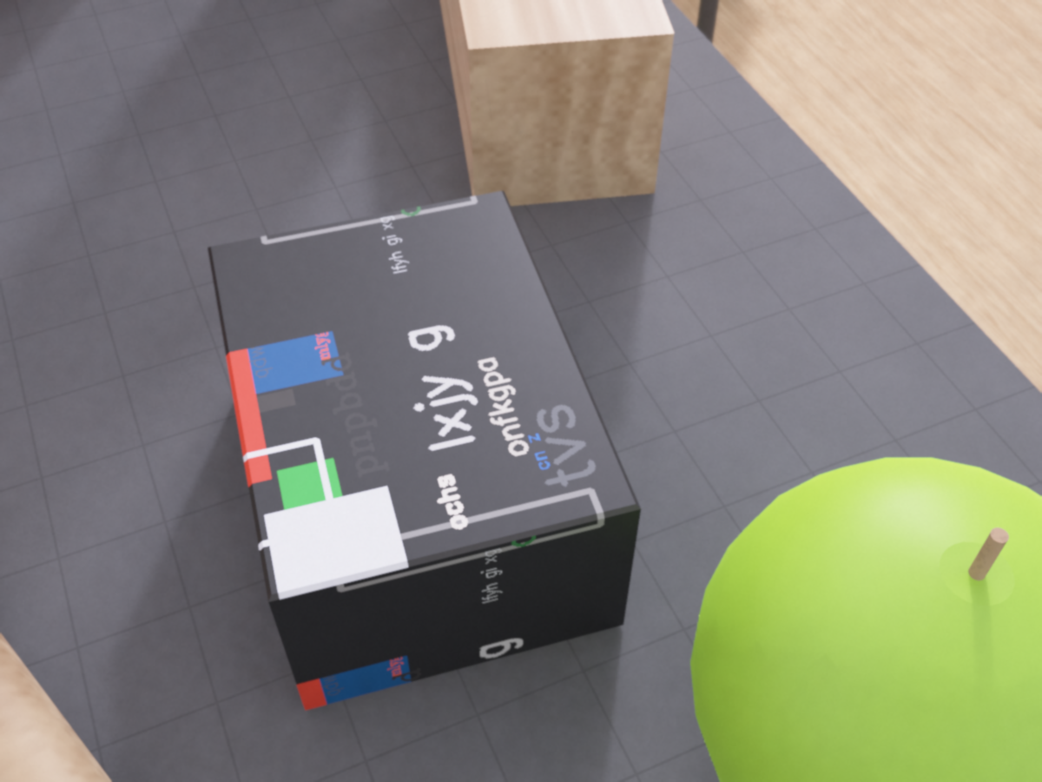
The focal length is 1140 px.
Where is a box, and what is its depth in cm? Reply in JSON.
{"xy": [418, 447], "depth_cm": 20.9}
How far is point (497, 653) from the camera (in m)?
0.228
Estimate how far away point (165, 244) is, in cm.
30.7
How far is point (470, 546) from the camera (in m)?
0.195
